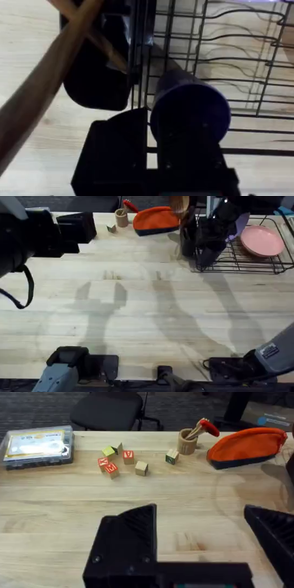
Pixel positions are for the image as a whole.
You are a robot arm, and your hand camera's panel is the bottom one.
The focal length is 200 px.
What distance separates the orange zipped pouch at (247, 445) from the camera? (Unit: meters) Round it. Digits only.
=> 0.57
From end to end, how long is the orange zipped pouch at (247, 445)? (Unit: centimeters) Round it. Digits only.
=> 23
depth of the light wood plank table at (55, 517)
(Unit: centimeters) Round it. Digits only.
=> 52
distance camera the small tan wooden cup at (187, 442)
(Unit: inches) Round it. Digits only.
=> 23
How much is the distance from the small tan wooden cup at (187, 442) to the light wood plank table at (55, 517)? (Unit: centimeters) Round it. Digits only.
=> 42
